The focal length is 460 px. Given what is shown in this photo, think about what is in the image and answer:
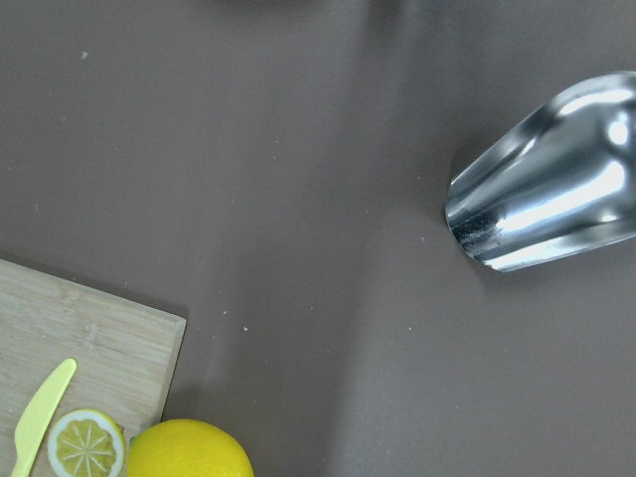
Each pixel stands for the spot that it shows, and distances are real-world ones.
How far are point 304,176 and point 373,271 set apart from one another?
0.085 m

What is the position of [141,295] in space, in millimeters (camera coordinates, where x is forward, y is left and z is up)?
(350, 135, -45)

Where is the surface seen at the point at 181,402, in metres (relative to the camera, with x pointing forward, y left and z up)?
(0.343, 0.103, -0.124)

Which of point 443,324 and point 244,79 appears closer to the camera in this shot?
point 443,324

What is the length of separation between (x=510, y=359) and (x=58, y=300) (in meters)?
0.328

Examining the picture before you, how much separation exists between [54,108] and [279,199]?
7.80 inches

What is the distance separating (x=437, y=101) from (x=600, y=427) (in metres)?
0.245

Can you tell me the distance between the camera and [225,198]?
1.124 ft

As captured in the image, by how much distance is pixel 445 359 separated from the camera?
0.318m

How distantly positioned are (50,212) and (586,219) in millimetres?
386

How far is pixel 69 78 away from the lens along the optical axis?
0.363 metres

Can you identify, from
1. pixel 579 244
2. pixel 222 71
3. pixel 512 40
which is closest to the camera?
pixel 579 244

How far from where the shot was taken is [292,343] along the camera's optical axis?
333 mm

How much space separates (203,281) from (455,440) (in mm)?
211

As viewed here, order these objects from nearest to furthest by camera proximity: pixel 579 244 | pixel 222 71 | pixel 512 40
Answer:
pixel 579 244 → pixel 512 40 → pixel 222 71

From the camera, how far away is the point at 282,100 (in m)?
0.338

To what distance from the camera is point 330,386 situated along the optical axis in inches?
12.93

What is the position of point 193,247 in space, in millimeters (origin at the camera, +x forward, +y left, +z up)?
(345, 95, -8)

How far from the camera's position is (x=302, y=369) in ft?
1.087

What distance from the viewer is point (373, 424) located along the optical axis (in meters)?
0.323

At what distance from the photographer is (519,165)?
291 mm

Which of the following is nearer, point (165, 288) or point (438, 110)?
point (438, 110)

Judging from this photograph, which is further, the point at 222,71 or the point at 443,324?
the point at 222,71
